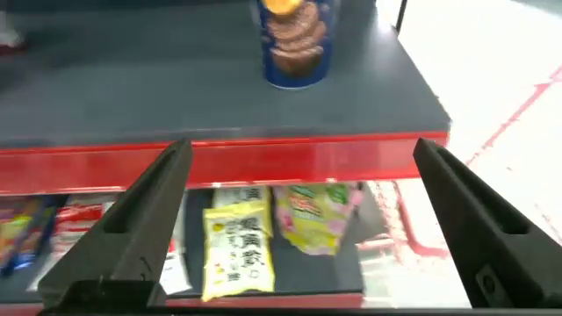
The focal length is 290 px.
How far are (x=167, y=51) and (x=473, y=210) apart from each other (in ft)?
1.086

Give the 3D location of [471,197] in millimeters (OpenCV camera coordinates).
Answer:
(59, 12, 88)

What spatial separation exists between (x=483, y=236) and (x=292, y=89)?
7.85 inches

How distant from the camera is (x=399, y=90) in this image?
0.810 ft

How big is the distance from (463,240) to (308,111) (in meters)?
0.164

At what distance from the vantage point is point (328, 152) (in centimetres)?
21.8

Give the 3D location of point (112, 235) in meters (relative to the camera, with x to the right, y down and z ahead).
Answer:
(-0.044, 0.021, 0.075)

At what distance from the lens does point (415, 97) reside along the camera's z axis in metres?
0.241

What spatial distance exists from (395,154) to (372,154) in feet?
0.056

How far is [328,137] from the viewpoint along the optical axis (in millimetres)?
216

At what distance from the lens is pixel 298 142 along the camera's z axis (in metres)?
0.218

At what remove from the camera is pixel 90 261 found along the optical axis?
6.8cm

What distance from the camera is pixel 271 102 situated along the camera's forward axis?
250 millimetres

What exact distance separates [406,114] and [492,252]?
16.8cm

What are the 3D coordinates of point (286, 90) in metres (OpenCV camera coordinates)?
(0.006, -0.060, 0.257)

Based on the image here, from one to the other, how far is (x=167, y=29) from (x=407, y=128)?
30.3cm

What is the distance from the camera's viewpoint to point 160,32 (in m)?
0.347

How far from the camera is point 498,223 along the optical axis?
0.269 feet
